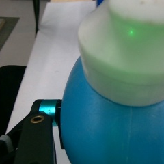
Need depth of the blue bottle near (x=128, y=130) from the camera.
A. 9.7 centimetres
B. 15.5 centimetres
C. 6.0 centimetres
C. 6.0 centimetres

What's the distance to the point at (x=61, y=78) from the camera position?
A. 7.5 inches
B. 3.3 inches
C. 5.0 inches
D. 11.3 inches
D. 11.3 inches

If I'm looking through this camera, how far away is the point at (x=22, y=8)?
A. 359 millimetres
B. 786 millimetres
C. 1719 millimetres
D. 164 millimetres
C. 1719 millimetres

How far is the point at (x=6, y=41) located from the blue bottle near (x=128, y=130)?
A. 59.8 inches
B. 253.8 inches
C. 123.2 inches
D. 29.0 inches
A. 59.8 inches

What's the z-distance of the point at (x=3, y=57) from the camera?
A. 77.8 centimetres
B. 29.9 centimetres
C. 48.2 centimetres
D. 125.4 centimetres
D. 125.4 centimetres

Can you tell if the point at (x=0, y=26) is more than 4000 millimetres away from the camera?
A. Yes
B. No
B. No

